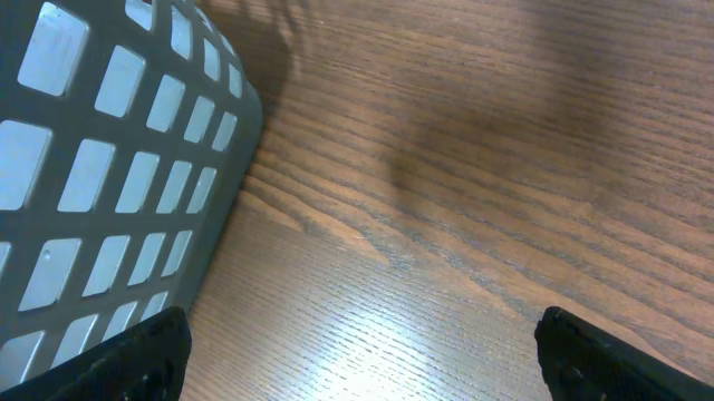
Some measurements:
Operator: Along the hand's own axes, what displacement gets it to the grey basket @ (132, 120)?
Robot: left by 7.8 cm, up by 4.3 cm, forward by 5.3 cm
